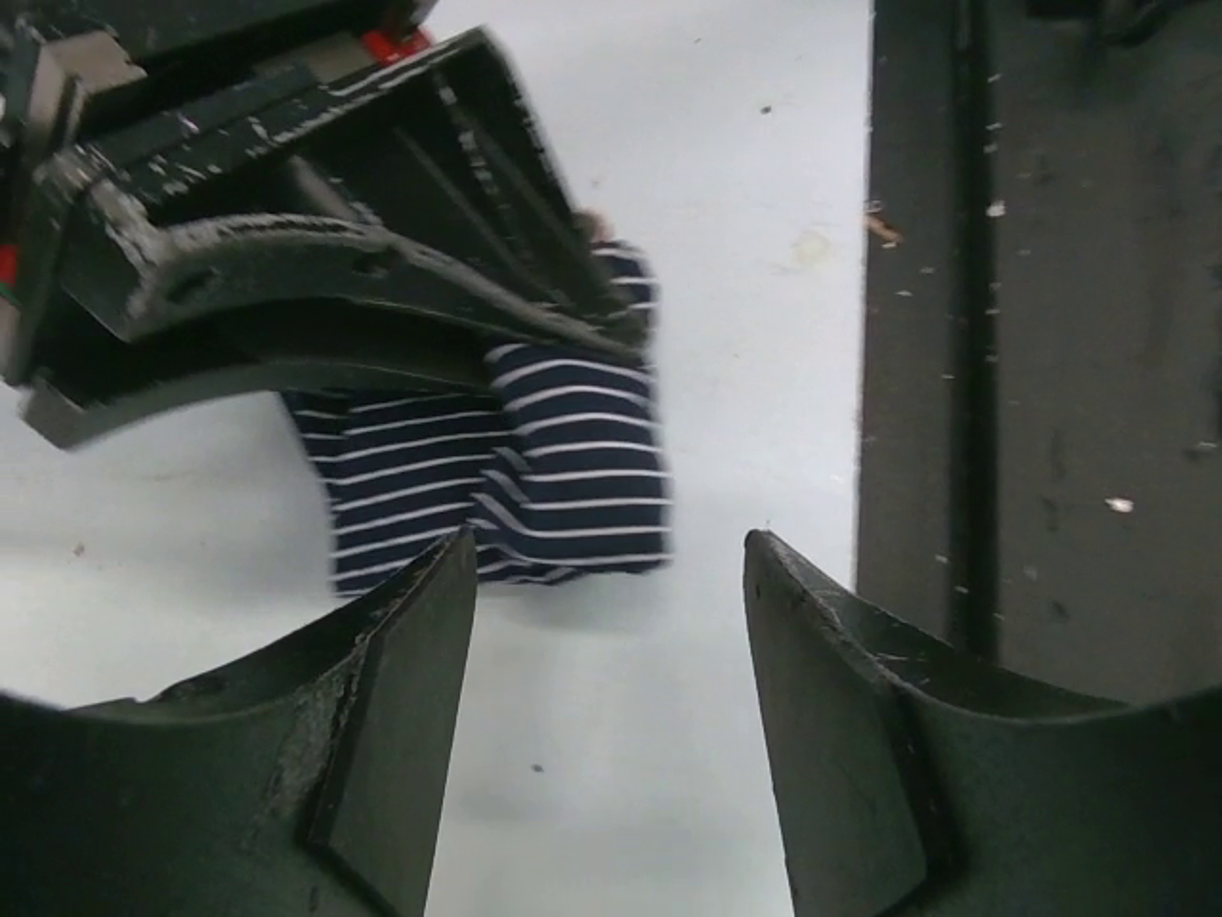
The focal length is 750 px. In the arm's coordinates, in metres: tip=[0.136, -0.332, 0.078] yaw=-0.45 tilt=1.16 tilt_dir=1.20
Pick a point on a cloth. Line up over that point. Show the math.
Cloth: at (548, 463)
Spot straight below the gripper: (629, 570)
Error right in the picture ≈ -0.017 m
Error up in the picture ≈ 0.023 m
Picture right, in the arm's axes = (cos(yaw), sin(yaw)) = (cos(-0.45), sin(-0.45)) = (0.900, -0.435)
Picture up, in the arm's axes = (-sin(yaw), cos(yaw)) = (0.435, 0.900)
Move = error right × picture right + error up × picture up = -0.017 × (0.900, -0.435) + 0.023 × (0.435, 0.900) = (-0.005, 0.028) m
Target = tip + move = (0.136, -0.332) + (-0.005, 0.028) = (0.131, -0.304) m
Length of the move = √((-0.005)² + 0.028²) = 0.028 m
Lined up already (within 0.02 m)? 0.028 ≥ 0.02, so no
